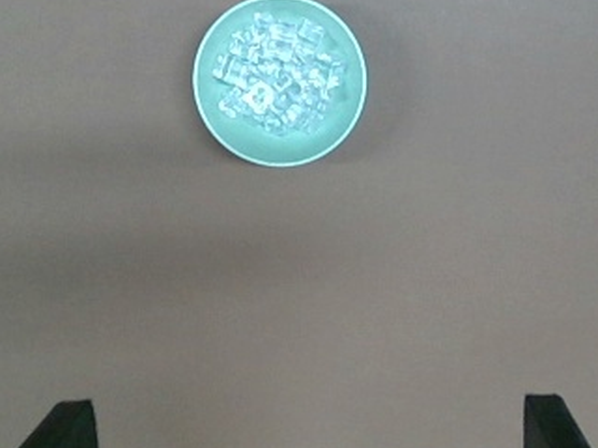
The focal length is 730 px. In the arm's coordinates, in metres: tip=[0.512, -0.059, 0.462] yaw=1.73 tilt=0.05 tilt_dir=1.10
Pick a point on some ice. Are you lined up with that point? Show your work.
Ice: at (279, 71)
Going straight down, the gripper lands at: (319, 144)
Gap right in the picture ≈ -0.031 m
Gap up in the picture ≈ 0.059 m
Picture right, in the arm's axes = (cos(yaw), sin(yaw)) = (cos(1.73), sin(1.73)) = (-0.159, 0.987)
Picture up, in the arm's axes = (-sin(yaw), cos(yaw)) = (-0.987, -0.159)
Move = gap right · picture right + gap up · picture up = -0.031 · (-0.159, 0.987) + 0.059 · (-0.987, -0.159) = (-0.053, -0.040) m
New position = tip + move = (0.512, -0.059) + (-0.053, -0.040) = (0.459, -0.099) m
Length of the move = √((-0.053)² + (-0.040)²) = 0.066 m
Lined up (within 0.02 m)? 0.066 ≥ 0.02, so no
